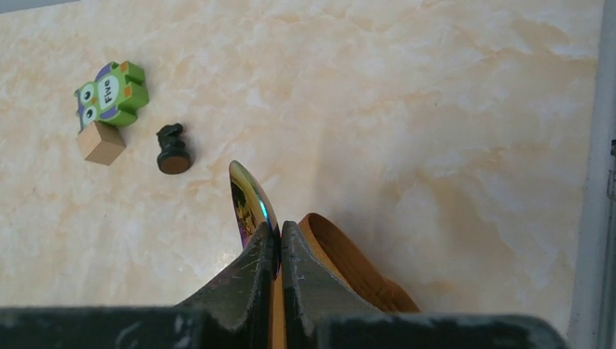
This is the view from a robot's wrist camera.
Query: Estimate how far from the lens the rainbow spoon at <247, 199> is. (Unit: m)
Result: 0.149 m
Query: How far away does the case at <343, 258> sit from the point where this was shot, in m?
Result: 0.218 m
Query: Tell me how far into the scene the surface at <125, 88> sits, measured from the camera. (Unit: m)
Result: 0.328 m
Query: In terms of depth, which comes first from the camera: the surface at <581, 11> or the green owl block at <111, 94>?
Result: The surface at <581, 11>
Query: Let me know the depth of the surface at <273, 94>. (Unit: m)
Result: 0.287 m
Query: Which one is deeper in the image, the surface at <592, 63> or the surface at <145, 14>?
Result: The surface at <145, 14>
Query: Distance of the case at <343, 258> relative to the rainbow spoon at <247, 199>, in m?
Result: 0.088 m
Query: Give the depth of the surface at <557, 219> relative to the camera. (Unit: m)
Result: 0.202 m
